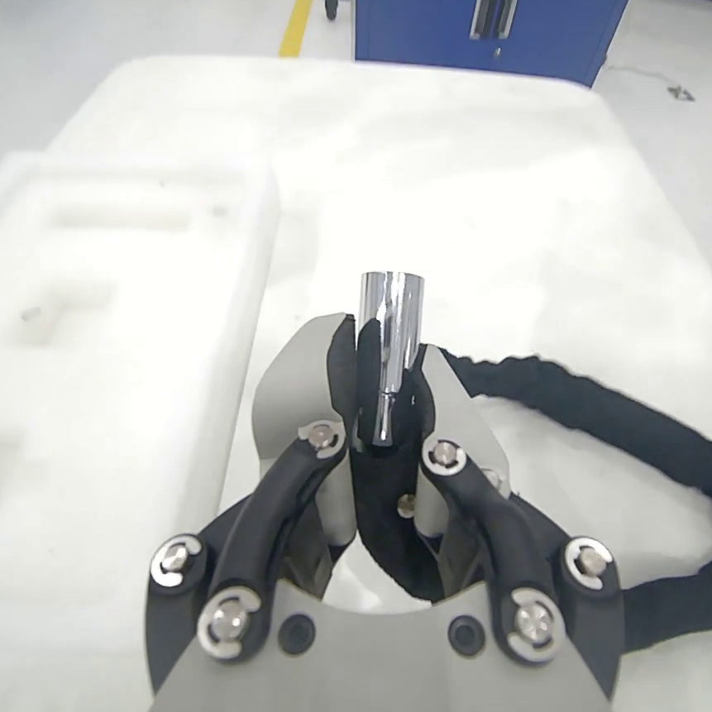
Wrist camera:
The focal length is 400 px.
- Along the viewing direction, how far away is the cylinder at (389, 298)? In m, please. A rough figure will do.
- 0.11 metres.
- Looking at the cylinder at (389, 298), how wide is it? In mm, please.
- That'd be about 16 millimetres.
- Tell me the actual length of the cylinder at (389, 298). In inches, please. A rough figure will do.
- I'd put the cylinder at (389, 298) at 2 inches.
